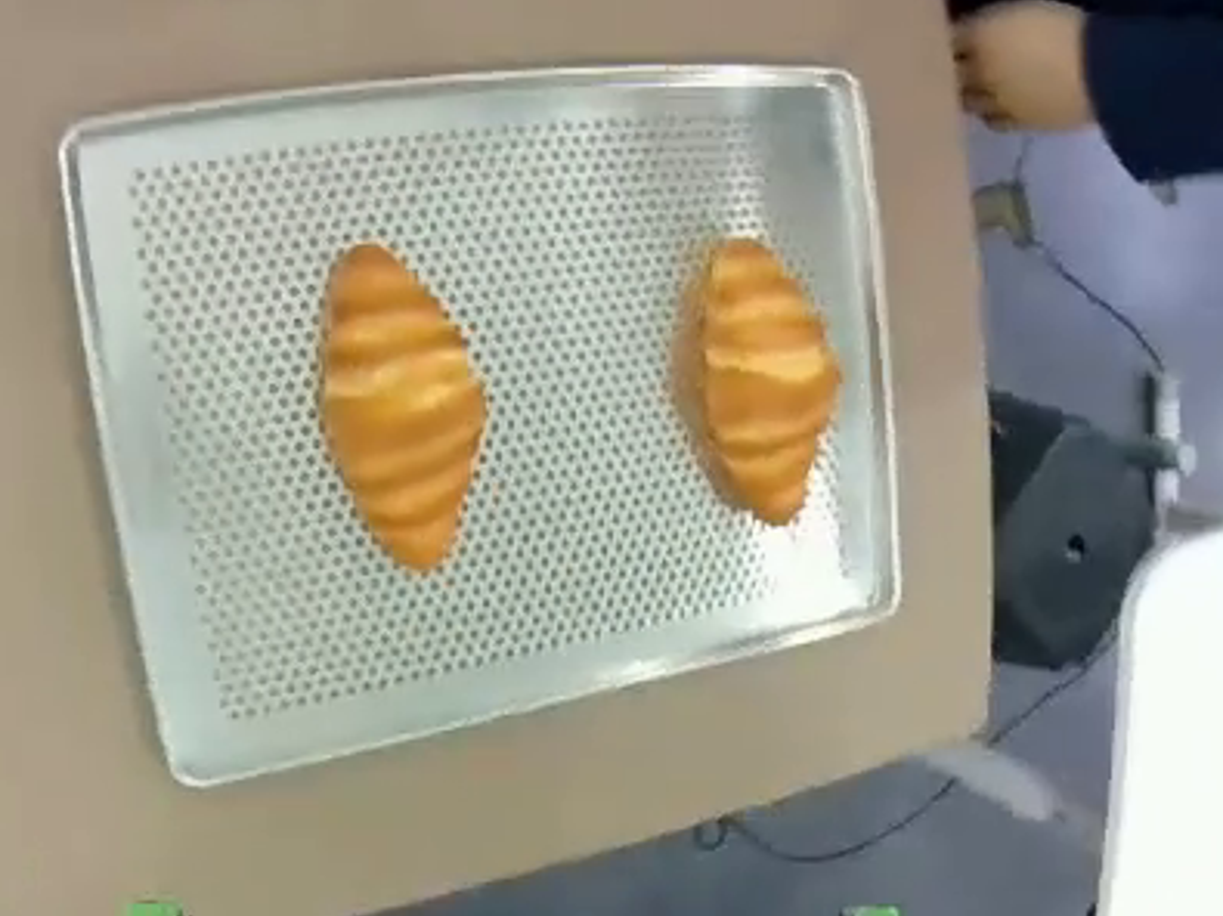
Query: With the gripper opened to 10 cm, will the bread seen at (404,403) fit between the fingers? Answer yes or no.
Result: yes
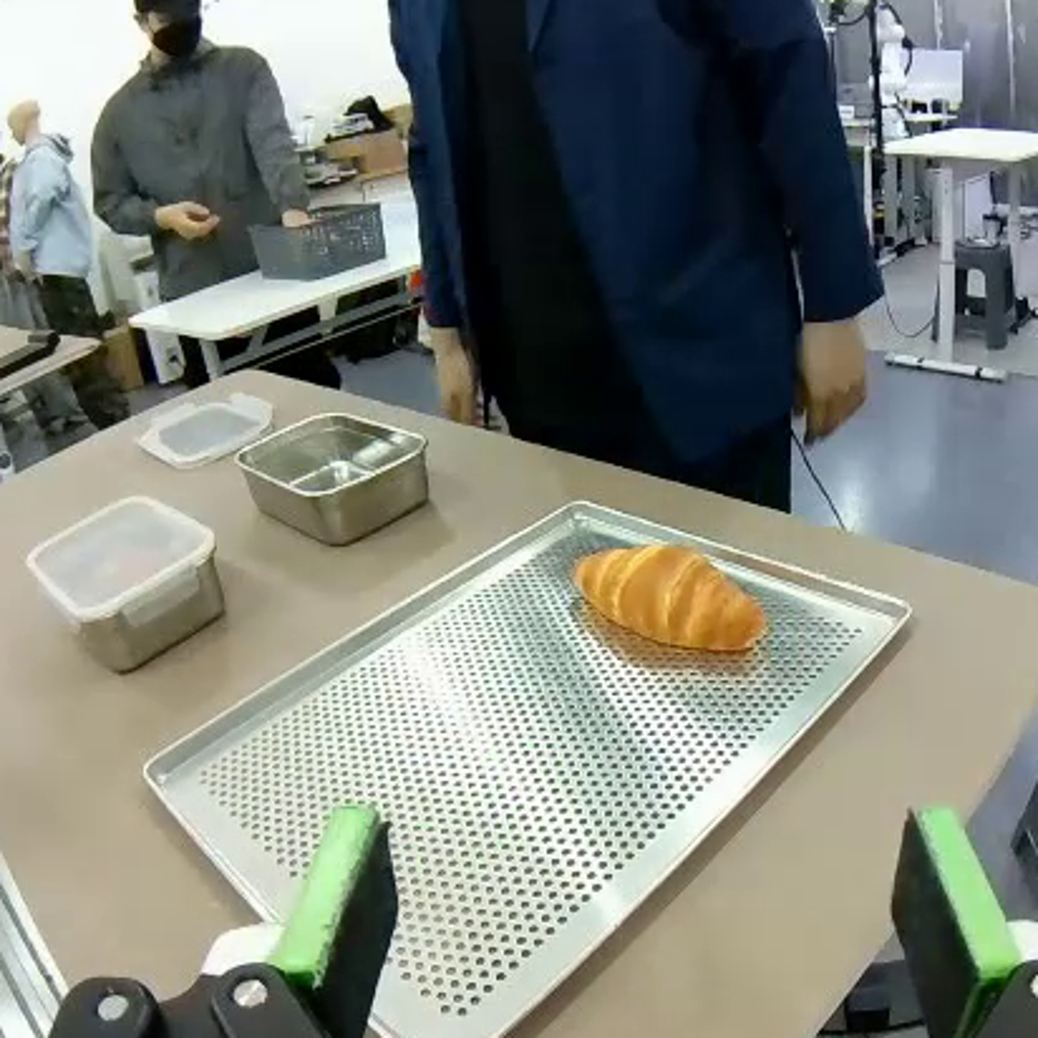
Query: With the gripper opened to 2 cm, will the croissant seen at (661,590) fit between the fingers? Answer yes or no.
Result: no
